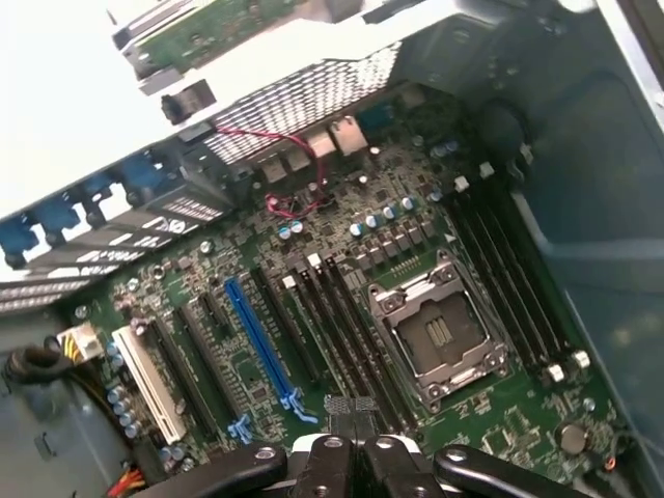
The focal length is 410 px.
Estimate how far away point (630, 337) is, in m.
0.25
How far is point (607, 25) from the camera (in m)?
0.15
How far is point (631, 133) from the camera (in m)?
0.17
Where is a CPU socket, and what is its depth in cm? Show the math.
Position in the image: (443, 342)
Endpoints: (412, 279), (467, 383)
Size in the image = sqrt((467 - 412)**2 + (383 - 279)**2) = 118 px
Real size ~ 8.4 cm
Distance from the camera = focal length * real size / size in the image = 410 * 8.4 / 118 = 29.2 cm
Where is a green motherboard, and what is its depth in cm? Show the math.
Position in the image: (296, 284)
Endpoints: (192, 458), (537, 255)
Size in the image = sqrt((537 - 192)**2 + (458 - 255)**2) = 400 px
Real size ~ 29.0 cm
Distance from the camera = focal length * real size / size in the image = 410 * 29.0 / 400 = 29.7 cm
